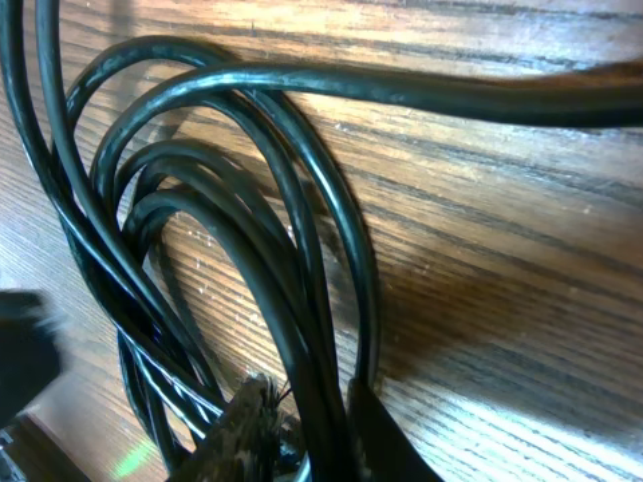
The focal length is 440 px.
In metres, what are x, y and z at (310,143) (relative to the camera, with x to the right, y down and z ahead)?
(-0.002, -0.019, 0.084)

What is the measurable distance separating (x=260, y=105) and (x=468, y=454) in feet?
0.288

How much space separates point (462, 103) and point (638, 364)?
0.049 metres

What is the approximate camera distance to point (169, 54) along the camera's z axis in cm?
9.6

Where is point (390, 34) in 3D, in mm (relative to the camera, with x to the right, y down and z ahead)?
(11, -33, 69)

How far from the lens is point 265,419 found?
0.072m

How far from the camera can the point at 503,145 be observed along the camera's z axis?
0.218 feet

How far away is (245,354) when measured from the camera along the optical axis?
133 mm

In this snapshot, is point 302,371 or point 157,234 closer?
point 302,371

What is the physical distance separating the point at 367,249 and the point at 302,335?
0.071 ft

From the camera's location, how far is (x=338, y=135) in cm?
8.2

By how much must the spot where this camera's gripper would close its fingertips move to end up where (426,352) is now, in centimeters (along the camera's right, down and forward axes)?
(2.3, -1.1, -0.3)

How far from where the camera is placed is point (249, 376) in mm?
137

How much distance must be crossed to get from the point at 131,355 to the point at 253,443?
0.317 ft

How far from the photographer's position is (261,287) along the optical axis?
9.1cm

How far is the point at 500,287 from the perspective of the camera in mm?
76

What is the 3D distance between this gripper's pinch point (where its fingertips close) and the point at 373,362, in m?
0.015

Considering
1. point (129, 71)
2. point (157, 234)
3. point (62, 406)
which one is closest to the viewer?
point (129, 71)

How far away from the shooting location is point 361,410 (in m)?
0.075

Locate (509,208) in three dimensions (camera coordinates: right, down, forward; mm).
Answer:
(30, -5, 70)

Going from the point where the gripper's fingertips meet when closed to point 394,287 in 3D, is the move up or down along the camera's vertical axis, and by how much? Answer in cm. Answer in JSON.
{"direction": "up", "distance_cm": 2.5}

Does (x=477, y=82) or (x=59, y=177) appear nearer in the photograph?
(x=477, y=82)

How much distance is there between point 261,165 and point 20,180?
141 mm

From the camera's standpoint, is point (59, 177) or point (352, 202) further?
point (59, 177)

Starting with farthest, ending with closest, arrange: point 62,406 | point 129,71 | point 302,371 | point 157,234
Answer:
point 62,406 > point 157,234 > point 129,71 > point 302,371

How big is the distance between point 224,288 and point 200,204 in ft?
0.105

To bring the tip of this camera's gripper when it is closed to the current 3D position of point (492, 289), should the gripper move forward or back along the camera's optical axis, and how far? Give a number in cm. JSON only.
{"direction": "back", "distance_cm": 1.8}
